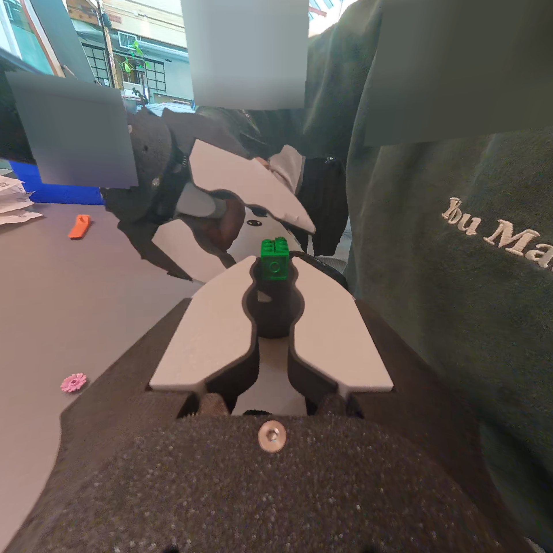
**Question:** Next, the distance between the surface at (539, 524) and the surface at (300, 412). [centimeters]
**Answer:** ~15.7 cm

**Question:** What is the depth value of the surface at (203, 236), in centimeters?
**Answer:** ~16.1 cm

**Question:** Find the distance between the surface at (419, 215) and the camera. [centimeters]
**Answer:** ~21.3 cm

**Question:** distance the surface at (316, 212) and the surface at (203, 236)
[centimeters]
**Answer:** ~93.6 cm

**Question:** Measured from the camera, is the surface at (539, 524) farther than the surface at (291, 334)? Return a boolean.
**Answer:** True

